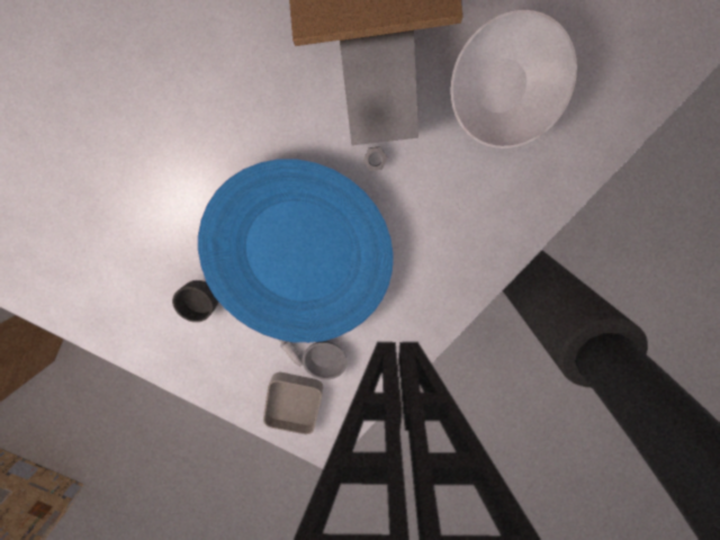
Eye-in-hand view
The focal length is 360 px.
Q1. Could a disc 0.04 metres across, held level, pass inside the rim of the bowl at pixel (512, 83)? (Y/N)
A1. Y.

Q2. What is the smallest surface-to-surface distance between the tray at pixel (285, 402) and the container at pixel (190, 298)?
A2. 0.10 metres.

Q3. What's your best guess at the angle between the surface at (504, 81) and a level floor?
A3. 0 deg.

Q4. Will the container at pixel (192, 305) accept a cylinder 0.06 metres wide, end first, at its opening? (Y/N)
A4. N.

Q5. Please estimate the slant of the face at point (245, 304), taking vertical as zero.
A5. 61 deg.

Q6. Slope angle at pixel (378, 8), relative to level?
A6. 23 deg.

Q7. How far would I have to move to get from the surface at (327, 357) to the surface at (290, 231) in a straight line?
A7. 0.15 metres.

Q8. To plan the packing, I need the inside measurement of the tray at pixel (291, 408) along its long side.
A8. 0.07 metres.

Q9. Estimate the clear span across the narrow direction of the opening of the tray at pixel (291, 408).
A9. 0.06 metres.

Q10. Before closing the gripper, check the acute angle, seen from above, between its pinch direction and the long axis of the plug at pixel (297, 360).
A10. 58 deg.

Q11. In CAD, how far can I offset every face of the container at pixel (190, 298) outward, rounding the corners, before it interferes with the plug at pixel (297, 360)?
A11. 0.07 metres.

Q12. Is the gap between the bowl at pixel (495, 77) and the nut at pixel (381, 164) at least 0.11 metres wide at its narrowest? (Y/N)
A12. N.

